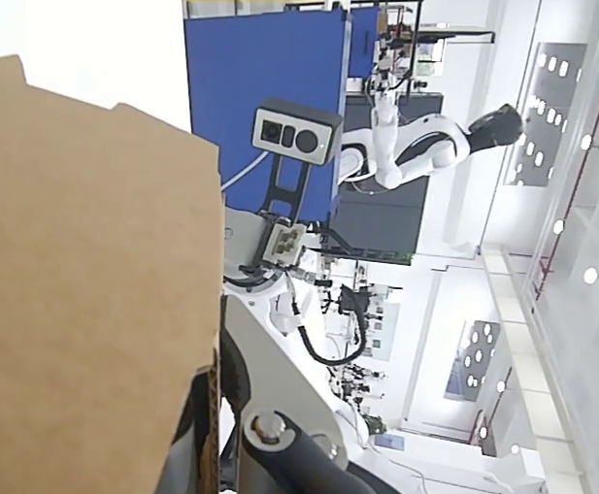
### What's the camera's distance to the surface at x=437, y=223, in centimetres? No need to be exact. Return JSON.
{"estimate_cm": 765}

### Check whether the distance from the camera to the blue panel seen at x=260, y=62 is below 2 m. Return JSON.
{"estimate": true}

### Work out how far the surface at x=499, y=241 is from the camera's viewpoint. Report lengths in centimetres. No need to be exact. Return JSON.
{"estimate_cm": 781}

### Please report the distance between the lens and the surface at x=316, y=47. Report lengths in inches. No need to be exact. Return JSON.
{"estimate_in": 57}

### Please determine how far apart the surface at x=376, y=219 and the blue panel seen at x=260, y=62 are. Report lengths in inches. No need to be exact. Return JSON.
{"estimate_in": 189}

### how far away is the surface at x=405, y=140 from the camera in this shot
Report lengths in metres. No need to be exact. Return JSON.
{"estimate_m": 2.57}

